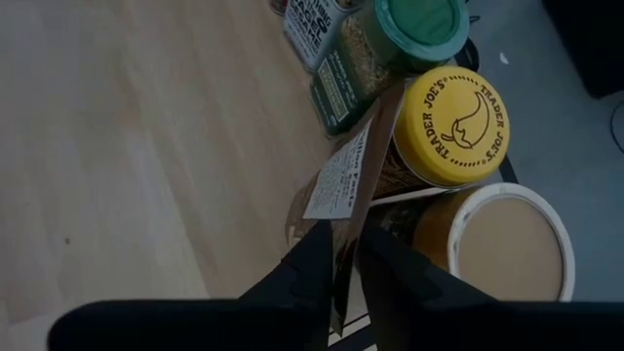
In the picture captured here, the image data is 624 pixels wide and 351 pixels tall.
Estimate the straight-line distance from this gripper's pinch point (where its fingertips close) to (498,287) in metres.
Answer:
0.06

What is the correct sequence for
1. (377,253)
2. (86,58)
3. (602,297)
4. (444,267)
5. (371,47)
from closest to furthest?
1. (377,253)
2. (444,267)
3. (371,47)
4. (86,58)
5. (602,297)

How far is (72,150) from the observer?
1.026 feet

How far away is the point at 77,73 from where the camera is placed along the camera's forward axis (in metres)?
0.32

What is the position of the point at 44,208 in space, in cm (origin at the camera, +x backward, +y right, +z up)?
(-30.0, -25.8, -3.0)

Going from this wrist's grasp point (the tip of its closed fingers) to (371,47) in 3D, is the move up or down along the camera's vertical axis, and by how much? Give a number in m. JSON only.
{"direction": "up", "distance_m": 0.075}

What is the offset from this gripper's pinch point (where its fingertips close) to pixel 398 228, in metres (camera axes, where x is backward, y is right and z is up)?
(-0.035, 0.027, -0.005)

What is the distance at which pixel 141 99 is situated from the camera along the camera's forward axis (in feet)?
0.65

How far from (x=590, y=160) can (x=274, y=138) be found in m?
1.90

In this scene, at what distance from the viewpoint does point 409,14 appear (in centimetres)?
12.6

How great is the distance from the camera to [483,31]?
1486mm

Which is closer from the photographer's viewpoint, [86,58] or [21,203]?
[21,203]

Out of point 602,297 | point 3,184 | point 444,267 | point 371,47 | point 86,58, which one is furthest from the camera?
point 602,297

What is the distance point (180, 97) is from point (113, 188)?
174mm

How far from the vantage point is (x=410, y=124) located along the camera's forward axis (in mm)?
121

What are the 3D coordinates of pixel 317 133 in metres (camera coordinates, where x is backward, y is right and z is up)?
(-0.221, 0.002, 0.030)

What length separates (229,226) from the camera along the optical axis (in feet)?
0.65

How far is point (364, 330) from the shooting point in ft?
0.72

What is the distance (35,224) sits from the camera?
29.6 cm

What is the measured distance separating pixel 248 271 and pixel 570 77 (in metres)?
1.99

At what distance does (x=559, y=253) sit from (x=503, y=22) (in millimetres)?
1798

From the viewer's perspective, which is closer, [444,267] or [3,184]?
[444,267]

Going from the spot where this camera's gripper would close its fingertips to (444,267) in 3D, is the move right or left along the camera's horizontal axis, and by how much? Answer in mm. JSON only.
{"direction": "right", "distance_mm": 35}

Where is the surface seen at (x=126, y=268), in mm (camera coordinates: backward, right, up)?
(-309, -185, -90)

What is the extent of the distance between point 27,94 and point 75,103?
4.2 cm

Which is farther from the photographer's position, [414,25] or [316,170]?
[316,170]

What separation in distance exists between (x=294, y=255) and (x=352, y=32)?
0.375ft
